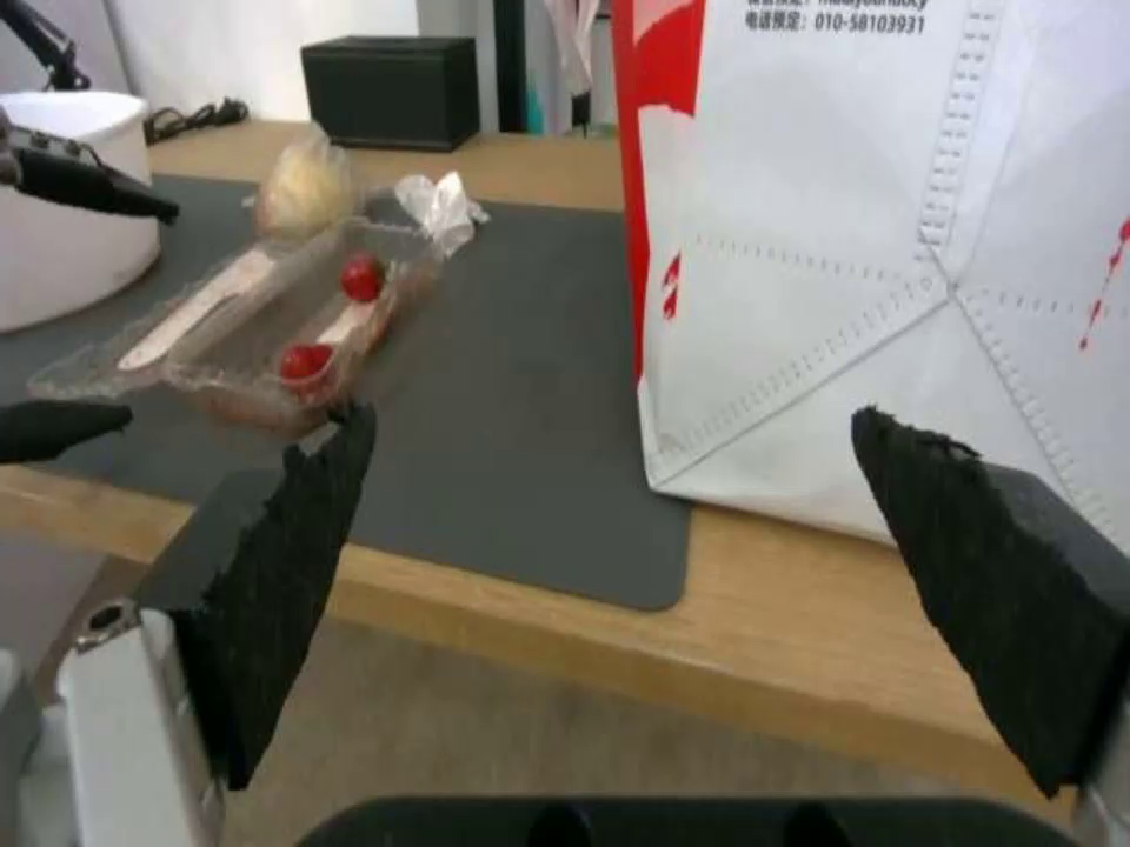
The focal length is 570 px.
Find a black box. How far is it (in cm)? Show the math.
Position in the image: (378, 92)
Edge pixels: (307, 92), (476, 94)
Apparent size = √((476 − 307)² + (94 − 92)²) = 169 px
True size ≈ 22.7 cm
Distance = focal length × true size / apparent size = 570 × 22.7 / 169 = 76.6 cm
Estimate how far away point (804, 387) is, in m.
0.24
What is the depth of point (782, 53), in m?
0.20
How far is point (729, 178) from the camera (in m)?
0.22
